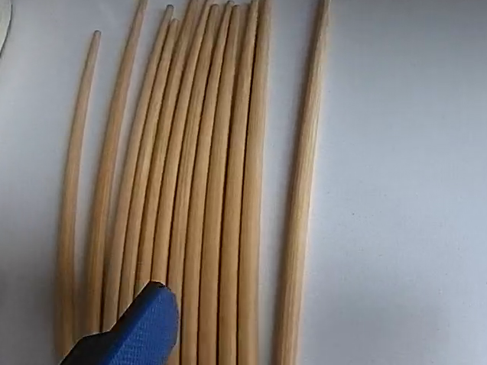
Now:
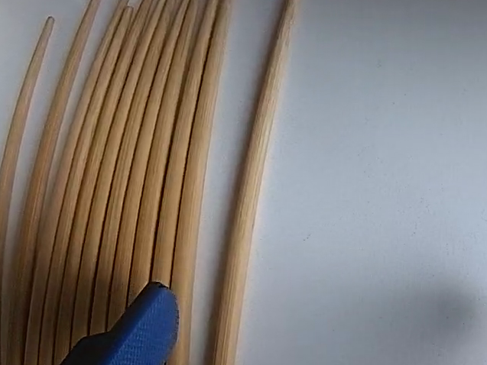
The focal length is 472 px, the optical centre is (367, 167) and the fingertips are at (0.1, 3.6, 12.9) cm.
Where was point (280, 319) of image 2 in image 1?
[333, 307]
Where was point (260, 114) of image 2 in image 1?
[306, 115]
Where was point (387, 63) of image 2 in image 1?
[414, 64]
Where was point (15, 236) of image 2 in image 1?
[85, 235]
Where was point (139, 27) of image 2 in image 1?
[186, 38]
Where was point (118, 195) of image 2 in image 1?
[183, 193]
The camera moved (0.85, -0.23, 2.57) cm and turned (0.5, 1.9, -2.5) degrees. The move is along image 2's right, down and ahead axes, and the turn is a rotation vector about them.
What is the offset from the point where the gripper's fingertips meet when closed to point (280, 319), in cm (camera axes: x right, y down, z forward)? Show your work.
Match in image 1: (333, 307)
Lens distortion: too large to triangulate
Depth by eye ≈ 13.3 cm
Right of the camera ≈ -2.6 cm
Down from the camera ≈ 4.5 cm
From the fingertips = (right, down, depth) - fingertips = (-2.6, 4.5, 13.3) - (0.1, 3.6, 12.9) = (-2.7, 0.9, 0.4) cm
Would the fingertips close on that exact spot? maybe
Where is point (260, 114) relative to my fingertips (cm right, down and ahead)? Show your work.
Match in image 1: (306, 115)
Lens distortion: too large to triangulate
Depth by eye ≈ 16.5 cm
Right of the camera = (x - centre x) * depth / focal length = (260 - 367) * 16.5 / 472 = -3.7 cm
Down from the camera = (y - centre y) * depth / focal length = (114 - 167) * 16.5 / 472 = -1.9 cm
From the fingertips = (right, down, depth) - fingertips = (-3.7, -1.9, 16.5) - (0.1, 3.6, 12.9) = (-3.8, -5.5, 3.6) cm
Would the fingertips close on that exact spot? no
